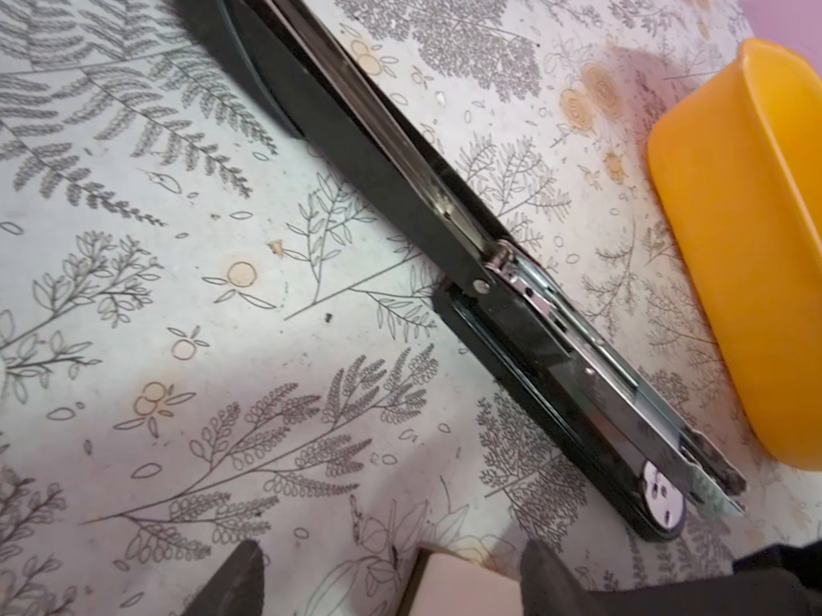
How far ahead along the tool axis is the black stapler at (398, 154) from the TCP? Reply in plain English.

3.7 inches ahead.

does the tool need to go right to center on the yellow tray at (811, 276)

Yes.

Sideways, where's the black stapler at (398, 154) compared to the fingertips? Reply in plain English.

Approximately 0.1 inches right.

The yellow tray at (811, 276): how far in front of the fingers, along the direction the hand points? Reply in plain English.

Estimated 5.5 inches.

